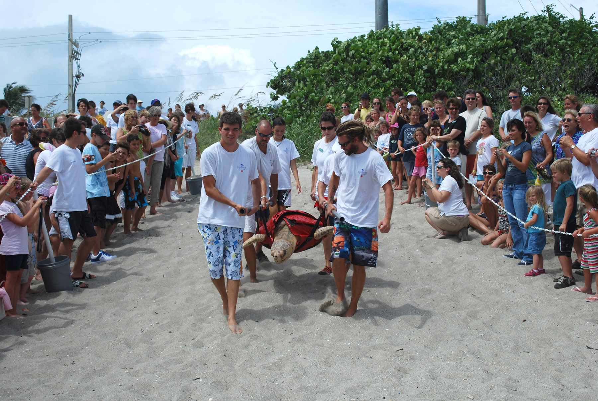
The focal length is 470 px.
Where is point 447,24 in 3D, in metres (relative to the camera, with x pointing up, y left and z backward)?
(4.97, -4.19, -13.28)

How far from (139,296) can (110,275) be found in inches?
37.0

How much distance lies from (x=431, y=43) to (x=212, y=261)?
34.6ft

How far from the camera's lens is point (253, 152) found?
187 inches

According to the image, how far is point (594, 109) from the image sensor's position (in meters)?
5.61

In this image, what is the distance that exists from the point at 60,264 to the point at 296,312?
284cm

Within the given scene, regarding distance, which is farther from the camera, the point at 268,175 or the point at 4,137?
the point at 4,137

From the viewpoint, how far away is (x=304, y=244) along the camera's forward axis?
202 inches

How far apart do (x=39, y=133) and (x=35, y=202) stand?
216 cm

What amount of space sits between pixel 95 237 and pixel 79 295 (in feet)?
2.58

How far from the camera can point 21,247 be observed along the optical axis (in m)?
4.93

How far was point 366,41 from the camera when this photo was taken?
13.6 metres

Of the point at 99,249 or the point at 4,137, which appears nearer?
the point at 99,249

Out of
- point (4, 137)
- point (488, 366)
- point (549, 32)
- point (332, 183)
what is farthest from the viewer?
point (549, 32)

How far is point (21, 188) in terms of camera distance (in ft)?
17.0

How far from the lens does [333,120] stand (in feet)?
19.6

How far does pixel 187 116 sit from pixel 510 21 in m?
9.18

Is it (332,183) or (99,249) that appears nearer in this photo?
(332,183)

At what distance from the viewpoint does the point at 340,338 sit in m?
4.40

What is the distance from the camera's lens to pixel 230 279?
4.57 meters

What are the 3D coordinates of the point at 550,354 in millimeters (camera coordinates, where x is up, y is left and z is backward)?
(-1348, -2208, -4113)

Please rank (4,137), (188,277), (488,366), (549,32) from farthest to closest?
(549,32)
(4,137)
(188,277)
(488,366)

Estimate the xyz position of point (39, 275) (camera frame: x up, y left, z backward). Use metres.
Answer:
(-0.98, 3.40, -6.14)
